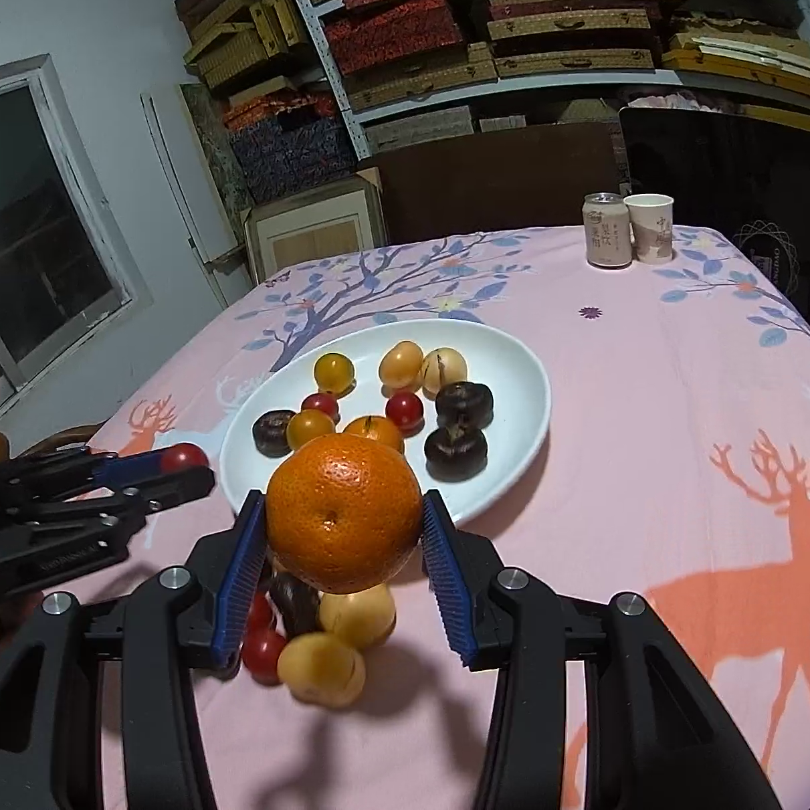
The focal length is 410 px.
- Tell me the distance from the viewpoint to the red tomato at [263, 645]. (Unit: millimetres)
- approx. 185 mm
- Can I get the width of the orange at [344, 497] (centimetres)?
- approx. 4.3 cm
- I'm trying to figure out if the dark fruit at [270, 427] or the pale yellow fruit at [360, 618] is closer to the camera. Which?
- the pale yellow fruit
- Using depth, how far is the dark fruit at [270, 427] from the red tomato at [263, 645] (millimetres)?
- approx. 184 mm
